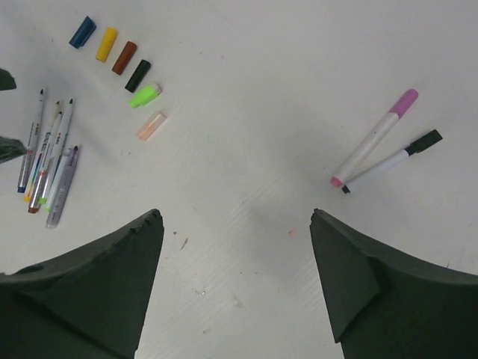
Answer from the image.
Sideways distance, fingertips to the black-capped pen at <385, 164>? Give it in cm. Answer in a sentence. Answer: To be in line with the black-capped pen at <385, 164>, the fingertips should slide 14.7 centimetres right.
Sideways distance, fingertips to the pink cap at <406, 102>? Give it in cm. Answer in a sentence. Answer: To be in line with the pink cap at <406, 102>, the fingertips should slide 16.7 centimetres right.
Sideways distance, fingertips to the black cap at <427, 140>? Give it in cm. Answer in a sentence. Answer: To be in line with the black cap at <427, 140>, the fingertips should slide 18.1 centimetres right.
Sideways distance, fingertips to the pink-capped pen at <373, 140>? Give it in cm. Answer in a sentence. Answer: To be in line with the pink-capped pen at <373, 140>, the fingertips should slide 13.7 centimetres right.
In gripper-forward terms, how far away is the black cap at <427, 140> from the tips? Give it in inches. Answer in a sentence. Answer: In the gripper's forward direction, the gap from the tips to the black cap at <427, 140> measures 4.9 inches.
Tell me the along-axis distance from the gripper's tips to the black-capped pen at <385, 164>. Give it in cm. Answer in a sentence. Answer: Along the tool axis, the black-capped pen at <385, 164> sits beyond the tool tip by 11.8 centimetres.
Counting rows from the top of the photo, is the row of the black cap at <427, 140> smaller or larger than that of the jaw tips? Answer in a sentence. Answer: The row number is smaller for the black cap at <427, 140>.
